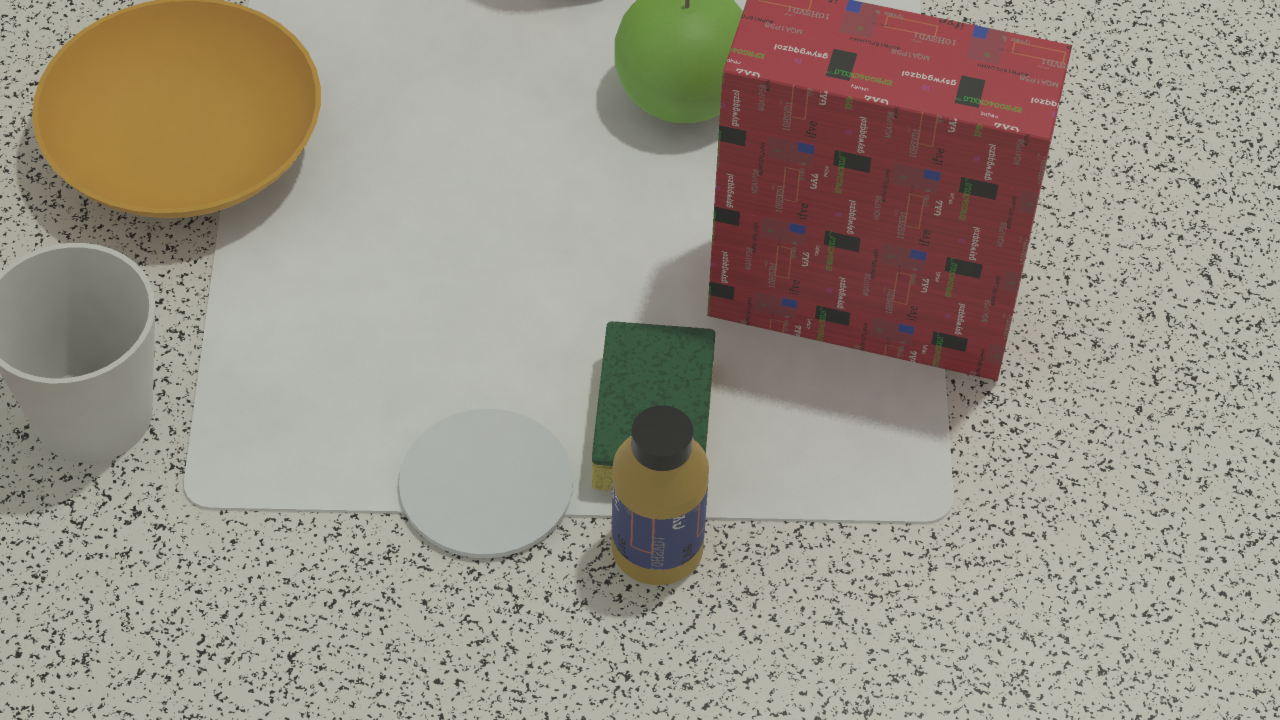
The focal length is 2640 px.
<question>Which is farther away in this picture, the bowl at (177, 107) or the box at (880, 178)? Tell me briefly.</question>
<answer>The bowl is further.</answer>
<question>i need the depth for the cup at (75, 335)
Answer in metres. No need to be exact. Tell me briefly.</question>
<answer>1.4 metres.</answer>
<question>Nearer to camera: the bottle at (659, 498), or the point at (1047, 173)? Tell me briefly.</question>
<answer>It's the bottle at (659, 498).</answer>
